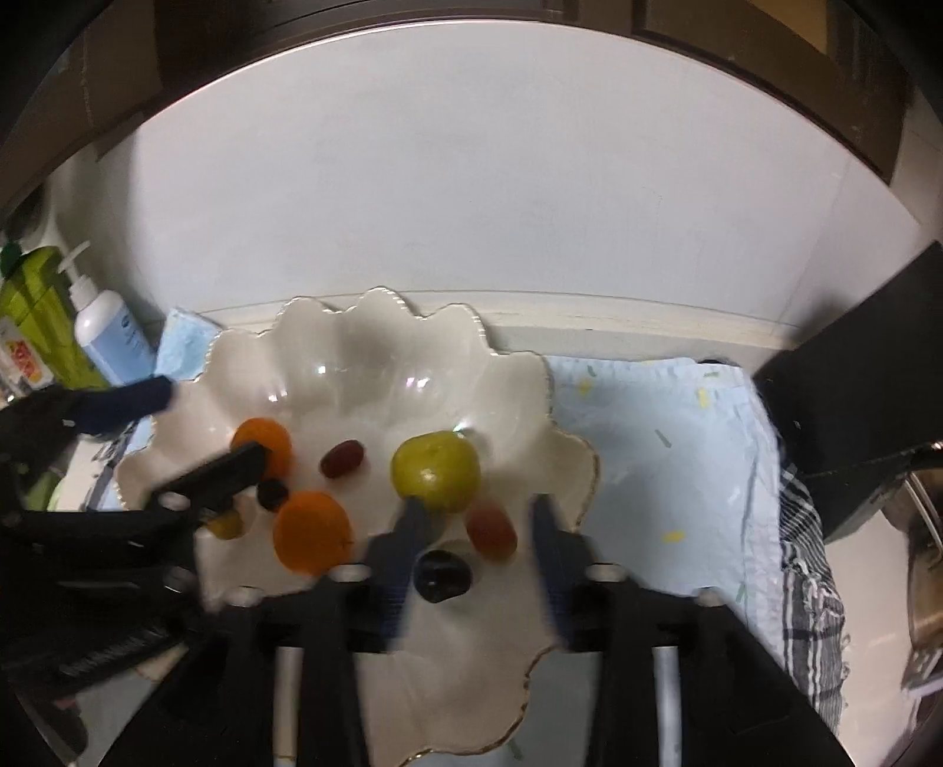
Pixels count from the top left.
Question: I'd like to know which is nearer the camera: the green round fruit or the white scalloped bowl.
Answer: green round fruit

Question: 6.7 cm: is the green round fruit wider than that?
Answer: no

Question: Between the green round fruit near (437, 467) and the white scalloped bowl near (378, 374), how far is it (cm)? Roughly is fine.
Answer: 10

